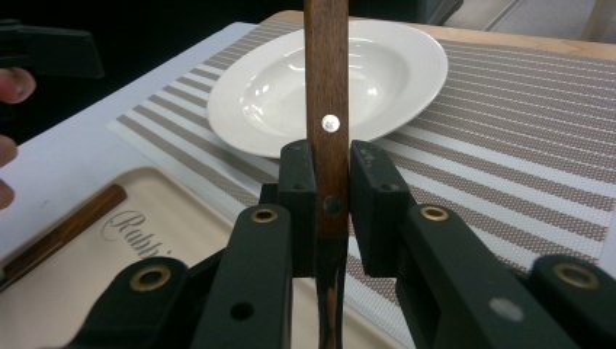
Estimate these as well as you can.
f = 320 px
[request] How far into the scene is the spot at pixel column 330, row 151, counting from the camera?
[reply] Approximately 3.8 inches
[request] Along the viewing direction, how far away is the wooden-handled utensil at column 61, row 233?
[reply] Approximately 9.7 inches
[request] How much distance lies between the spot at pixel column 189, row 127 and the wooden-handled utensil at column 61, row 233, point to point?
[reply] Approximately 5.8 inches
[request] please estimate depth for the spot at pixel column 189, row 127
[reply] Approximately 13.2 inches
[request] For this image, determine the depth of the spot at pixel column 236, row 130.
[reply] Approximately 10.2 inches
